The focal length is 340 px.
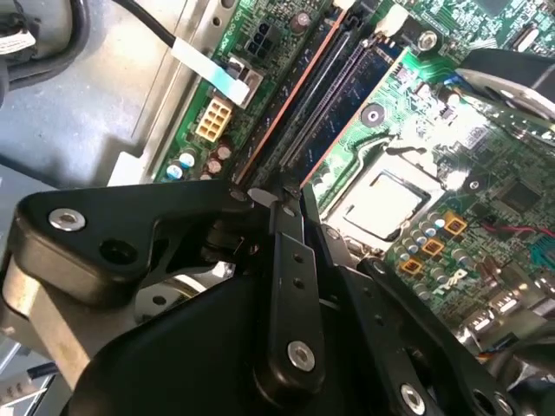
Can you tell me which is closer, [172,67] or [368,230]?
[172,67]

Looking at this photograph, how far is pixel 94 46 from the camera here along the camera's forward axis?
167 millimetres

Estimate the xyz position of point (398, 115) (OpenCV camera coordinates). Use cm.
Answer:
(6.1, -4.6, 17.1)

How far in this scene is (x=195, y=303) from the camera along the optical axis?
72 millimetres

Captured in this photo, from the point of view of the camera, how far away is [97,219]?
0.245 ft

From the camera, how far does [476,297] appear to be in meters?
0.243

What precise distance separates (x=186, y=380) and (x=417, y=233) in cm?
18.0

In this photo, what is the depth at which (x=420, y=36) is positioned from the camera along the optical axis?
0.153 metres

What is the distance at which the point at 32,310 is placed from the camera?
0.069 metres

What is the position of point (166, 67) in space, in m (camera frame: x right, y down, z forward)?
(-0.055, -0.071, 0.172)

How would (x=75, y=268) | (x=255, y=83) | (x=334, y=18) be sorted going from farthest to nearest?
(x=255, y=83) > (x=334, y=18) > (x=75, y=268)

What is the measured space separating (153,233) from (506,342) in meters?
0.224

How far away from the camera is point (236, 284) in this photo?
3.27 inches

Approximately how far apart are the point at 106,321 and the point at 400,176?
0.161m

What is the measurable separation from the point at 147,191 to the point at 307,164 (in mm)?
94

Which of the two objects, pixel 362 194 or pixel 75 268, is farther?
pixel 362 194

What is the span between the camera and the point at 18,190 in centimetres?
18.2

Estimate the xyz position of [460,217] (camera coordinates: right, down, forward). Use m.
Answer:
(0.109, 0.006, 0.201)

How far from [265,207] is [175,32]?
0.104 m

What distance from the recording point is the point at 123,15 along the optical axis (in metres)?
0.160

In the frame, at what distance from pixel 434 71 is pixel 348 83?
0.141 ft

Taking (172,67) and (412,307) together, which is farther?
(172,67)

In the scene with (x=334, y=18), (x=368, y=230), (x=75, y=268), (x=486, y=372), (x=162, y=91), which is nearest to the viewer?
(x=75, y=268)
